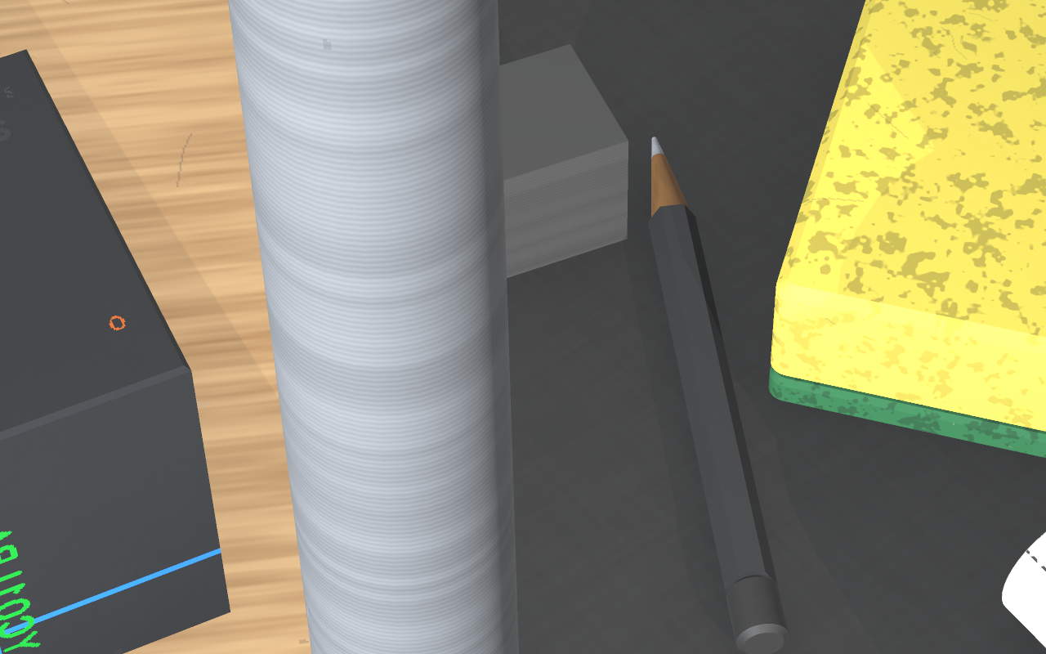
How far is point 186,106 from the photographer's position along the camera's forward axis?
0.551 m

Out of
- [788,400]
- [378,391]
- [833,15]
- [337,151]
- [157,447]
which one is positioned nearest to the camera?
[337,151]

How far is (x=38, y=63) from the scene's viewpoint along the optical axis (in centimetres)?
55.9

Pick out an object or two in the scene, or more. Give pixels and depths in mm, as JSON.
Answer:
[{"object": "pencil", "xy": [714, 418], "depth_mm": 503}]

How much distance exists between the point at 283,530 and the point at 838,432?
3.80 inches

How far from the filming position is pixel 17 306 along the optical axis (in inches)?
17.26

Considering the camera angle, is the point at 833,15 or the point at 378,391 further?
the point at 833,15

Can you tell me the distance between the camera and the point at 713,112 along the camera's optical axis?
560 millimetres

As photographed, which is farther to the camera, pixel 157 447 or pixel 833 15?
pixel 833 15

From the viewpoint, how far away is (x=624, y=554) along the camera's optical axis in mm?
496

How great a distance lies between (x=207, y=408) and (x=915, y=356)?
11.9 centimetres

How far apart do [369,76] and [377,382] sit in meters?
0.036

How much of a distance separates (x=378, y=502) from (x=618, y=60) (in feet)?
1.043

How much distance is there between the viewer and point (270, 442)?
501 mm

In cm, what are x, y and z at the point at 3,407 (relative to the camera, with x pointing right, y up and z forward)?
(-7.4, -1.1, 42.6)

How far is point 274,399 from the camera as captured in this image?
50.7 centimetres

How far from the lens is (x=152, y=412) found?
43.4cm

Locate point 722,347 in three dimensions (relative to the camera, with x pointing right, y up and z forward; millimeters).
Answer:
(34, -4, 517)
